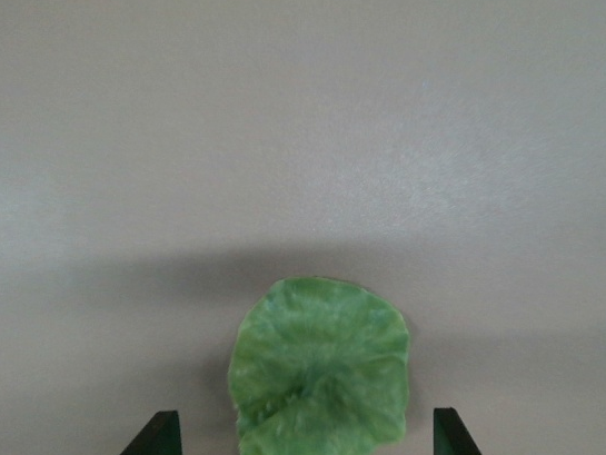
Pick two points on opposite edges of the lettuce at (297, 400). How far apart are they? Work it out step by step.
Actual span ≈ 10.6 cm
Opposite edges: (231, 400), (407, 400)
Apparent span = 407 − 231 = 176 px
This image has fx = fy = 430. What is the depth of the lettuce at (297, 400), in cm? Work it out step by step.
Depth = focal length × actual span / apparent span = 430 × 10.6 / 176 = 25.9 cm
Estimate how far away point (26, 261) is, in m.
0.257
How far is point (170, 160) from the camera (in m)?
0.250
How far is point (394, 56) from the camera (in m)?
0.241
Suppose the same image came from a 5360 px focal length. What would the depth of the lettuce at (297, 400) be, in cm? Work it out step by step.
Depth = focal length × actual span / apparent span = 5360 × 10.6 / 176 = 322.8 cm
